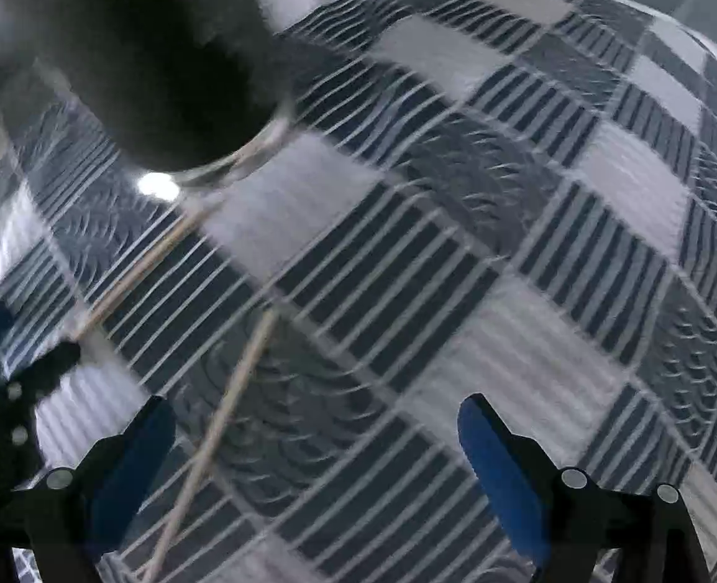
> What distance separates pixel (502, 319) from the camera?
6.1in
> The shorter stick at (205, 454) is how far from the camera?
5.5in
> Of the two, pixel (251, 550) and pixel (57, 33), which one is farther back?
pixel (251, 550)
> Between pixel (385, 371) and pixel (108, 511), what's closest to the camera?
pixel (108, 511)
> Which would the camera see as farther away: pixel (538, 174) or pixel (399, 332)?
pixel (538, 174)
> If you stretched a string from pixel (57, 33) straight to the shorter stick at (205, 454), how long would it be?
7.1in
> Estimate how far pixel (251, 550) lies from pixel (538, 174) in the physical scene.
8.7in
